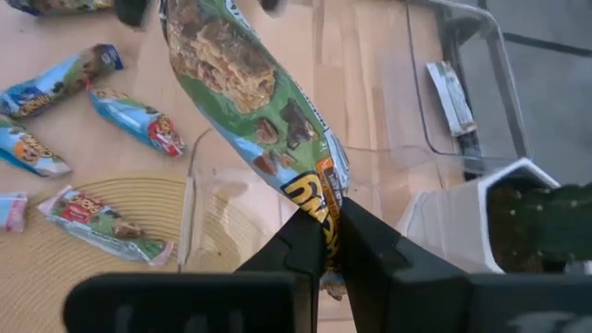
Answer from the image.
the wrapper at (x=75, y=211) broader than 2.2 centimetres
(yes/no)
Yes.
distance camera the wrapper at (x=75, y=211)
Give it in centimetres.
Around 29.1 centimetres.
